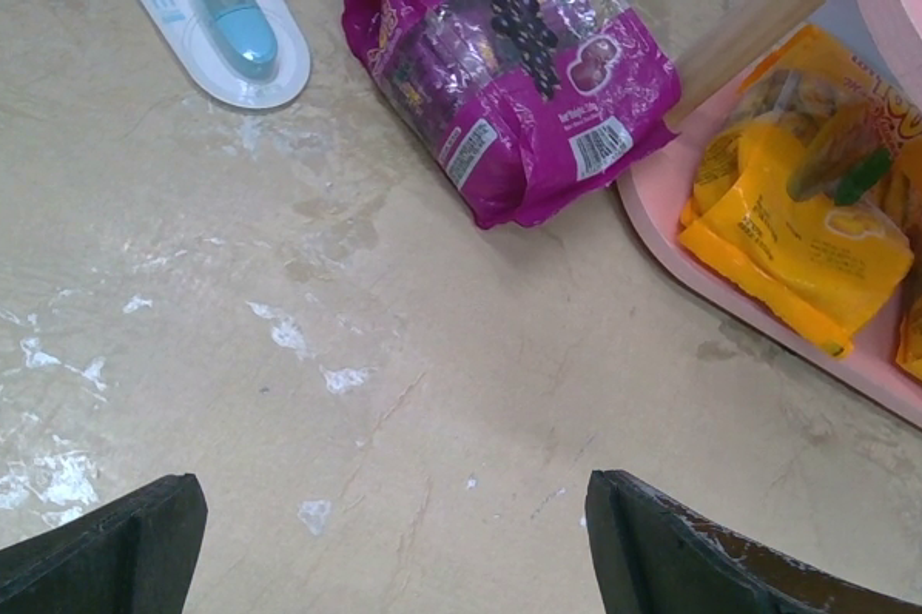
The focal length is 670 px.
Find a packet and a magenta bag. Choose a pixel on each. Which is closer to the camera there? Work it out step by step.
Packet: pixel (790, 230), depth: about 38.3 cm
Magenta bag: pixel (532, 84), depth: about 34.0 cm
Depths: 34.0 < 38.3
Closer: magenta bag
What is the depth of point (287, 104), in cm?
36.9
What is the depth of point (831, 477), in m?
0.444
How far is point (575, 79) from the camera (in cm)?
36.9
